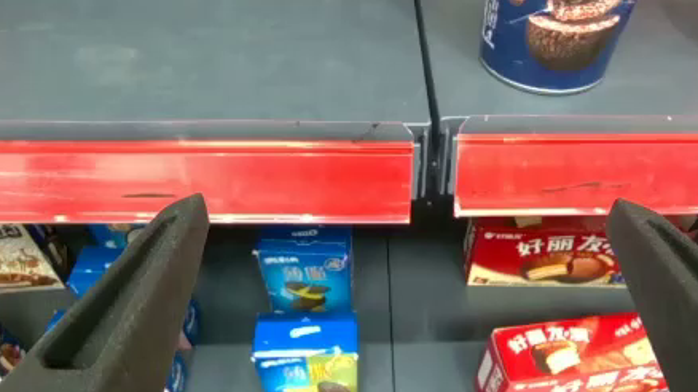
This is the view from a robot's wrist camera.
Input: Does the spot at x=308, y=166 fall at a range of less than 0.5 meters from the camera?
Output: yes
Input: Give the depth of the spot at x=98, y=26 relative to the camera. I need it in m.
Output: The spot at x=98, y=26 sits about 0.310 meters away.
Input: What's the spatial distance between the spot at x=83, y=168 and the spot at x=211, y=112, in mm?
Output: Just about 64 millimeters.
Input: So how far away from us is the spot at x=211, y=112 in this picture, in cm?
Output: 25.0 centimeters or so.
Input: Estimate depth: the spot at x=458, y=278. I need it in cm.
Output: It's roughly 64.7 centimeters from the lens.
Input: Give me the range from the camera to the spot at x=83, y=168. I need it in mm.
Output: Its depth is about 248 millimeters.
